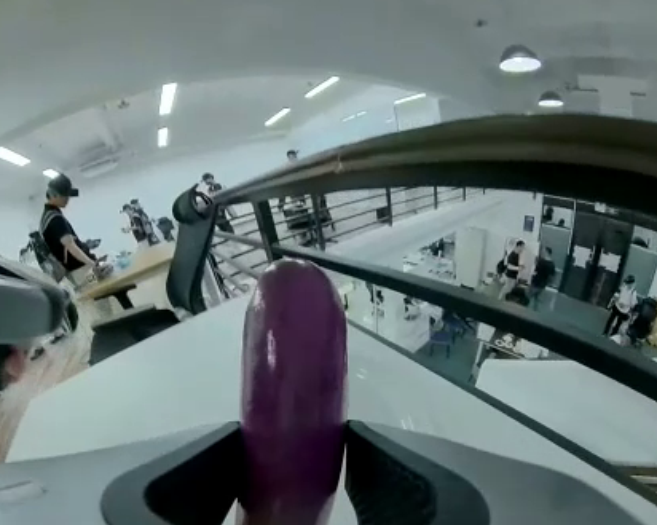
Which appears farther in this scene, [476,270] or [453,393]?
[476,270]

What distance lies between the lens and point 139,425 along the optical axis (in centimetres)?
19.3

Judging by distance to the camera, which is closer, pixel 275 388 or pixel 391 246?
pixel 275 388

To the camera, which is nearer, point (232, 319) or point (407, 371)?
point (407, 371)

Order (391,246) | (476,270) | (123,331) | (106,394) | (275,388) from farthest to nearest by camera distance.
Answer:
(476,270) → (391,246) → (123,331) → (106,394) → (275,388)

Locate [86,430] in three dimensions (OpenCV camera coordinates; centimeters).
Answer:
(-32.5, 21.3, 17.8)

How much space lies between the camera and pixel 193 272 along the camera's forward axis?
3.060 feet

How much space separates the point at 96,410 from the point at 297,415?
38.9 centimetres

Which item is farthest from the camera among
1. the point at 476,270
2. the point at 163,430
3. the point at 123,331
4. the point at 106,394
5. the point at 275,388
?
the point at 476,270

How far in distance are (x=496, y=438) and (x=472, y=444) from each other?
0.074 feet

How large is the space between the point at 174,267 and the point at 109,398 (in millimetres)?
1014

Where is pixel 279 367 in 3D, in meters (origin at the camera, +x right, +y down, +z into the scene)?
(-0.015, 0.033, 0.070)

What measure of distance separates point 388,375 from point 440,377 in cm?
5.4

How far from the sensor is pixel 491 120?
217mm

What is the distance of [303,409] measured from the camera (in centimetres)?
6.6

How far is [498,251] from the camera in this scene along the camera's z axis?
6.186 metres

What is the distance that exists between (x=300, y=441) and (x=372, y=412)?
15.3 cm

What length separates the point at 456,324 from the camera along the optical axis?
4740 mm

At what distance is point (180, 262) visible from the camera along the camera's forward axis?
1.067 m

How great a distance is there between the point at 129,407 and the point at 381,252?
3.037 metres

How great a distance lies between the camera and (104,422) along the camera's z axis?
19.4 centimetres

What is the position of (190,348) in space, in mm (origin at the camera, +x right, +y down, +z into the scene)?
(-222, 134, 332)

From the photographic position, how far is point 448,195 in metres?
4.599
